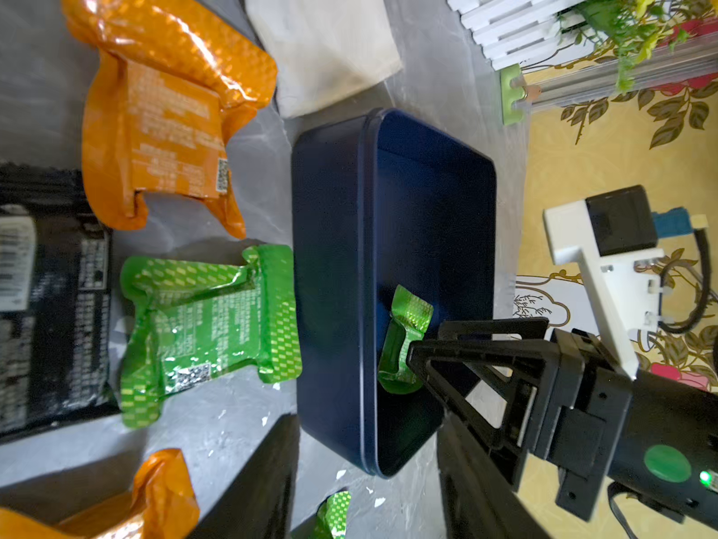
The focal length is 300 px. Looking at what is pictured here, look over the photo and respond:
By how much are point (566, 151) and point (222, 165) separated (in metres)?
0.697

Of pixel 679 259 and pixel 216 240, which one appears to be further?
pixel 679 259

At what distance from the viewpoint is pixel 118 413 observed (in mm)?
113

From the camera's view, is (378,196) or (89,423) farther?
(378,196)

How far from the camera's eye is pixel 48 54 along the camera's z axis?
0.100 metres

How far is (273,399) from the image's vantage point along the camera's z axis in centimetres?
17.6

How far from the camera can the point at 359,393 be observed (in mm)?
152

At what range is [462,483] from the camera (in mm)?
66

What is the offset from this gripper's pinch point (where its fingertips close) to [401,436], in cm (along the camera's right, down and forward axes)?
(2.7, 5.5, 10.5)

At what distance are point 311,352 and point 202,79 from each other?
0.134 metres

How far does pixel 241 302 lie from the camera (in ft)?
0.461

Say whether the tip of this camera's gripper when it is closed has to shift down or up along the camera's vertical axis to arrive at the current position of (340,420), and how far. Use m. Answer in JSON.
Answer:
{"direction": "down", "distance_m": 0.027}

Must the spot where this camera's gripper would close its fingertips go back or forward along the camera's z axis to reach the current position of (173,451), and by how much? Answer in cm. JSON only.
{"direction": "forward", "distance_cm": 2.5}

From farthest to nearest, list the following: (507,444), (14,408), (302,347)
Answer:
(302,347) → (507,444) → (14,408)

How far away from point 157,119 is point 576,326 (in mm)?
682

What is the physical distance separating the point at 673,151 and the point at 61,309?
776 mm

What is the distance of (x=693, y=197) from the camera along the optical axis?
48.0cm

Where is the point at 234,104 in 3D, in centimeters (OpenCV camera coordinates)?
(-5.7, -7.0, 13.6)

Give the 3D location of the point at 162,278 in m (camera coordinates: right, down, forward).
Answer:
(-0.079, 0.003, 0.122)

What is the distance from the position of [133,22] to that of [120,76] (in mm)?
18

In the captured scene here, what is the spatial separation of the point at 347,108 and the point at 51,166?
15.6 centimetres

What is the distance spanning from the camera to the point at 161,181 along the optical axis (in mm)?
112

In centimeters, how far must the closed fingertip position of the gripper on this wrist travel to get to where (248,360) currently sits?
7.1

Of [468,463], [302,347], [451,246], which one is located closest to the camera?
[468,463]

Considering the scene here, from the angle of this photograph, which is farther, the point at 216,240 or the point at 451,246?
the point at 451,246

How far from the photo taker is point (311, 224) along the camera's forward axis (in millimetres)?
165

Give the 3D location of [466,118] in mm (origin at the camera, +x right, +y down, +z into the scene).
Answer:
(130, -171, 358)
